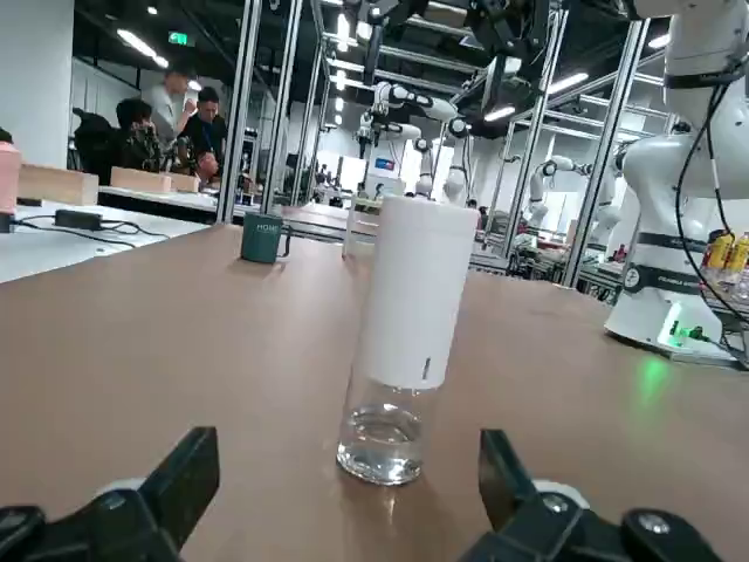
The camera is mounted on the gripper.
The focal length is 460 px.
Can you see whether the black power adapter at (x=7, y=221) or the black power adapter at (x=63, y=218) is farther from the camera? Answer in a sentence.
Between the black power adapter at (x=7, y=221) and the black power adapter at (x=63, y=218), the one lying at greater depth is the black power adapter at (x=63, y=218).
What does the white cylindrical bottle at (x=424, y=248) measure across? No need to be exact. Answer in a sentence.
The width across the white cylindrical bottle at (x=424, y=248) works out to 0.06 m.
